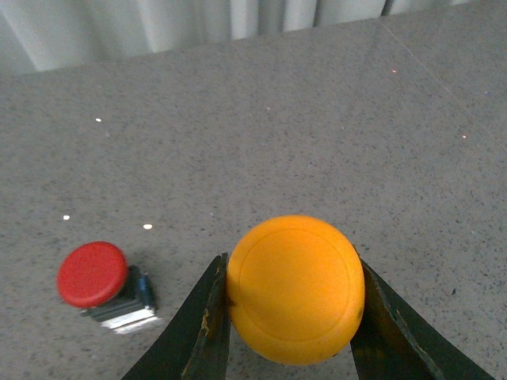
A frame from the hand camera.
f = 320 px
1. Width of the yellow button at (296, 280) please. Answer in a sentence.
It's about 3.5 cm across.
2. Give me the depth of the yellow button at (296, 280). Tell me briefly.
About 8.1 cm.
